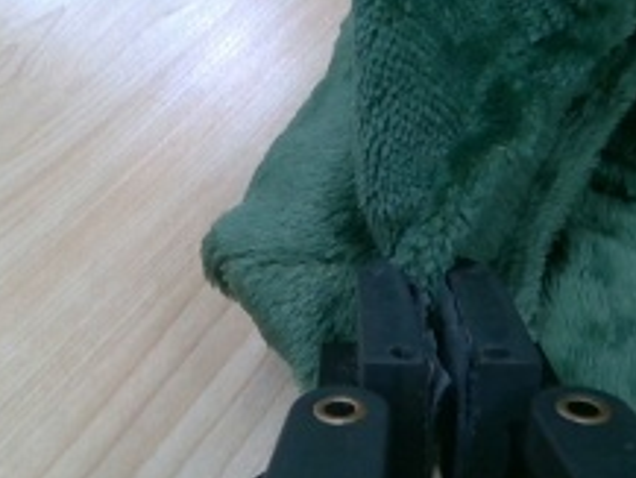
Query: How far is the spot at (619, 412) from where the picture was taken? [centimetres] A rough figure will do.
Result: 7 cm.
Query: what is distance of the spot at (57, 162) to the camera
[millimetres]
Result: I'd say 228 mm.
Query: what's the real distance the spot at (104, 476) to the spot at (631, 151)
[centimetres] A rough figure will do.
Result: 15 cm or so.
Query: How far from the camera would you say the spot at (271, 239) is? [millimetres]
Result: Depth: 137 mm.
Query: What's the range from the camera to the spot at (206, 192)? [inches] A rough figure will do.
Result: The camera is 8 in from the spot at (206, 192).
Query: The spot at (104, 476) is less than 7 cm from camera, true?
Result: no
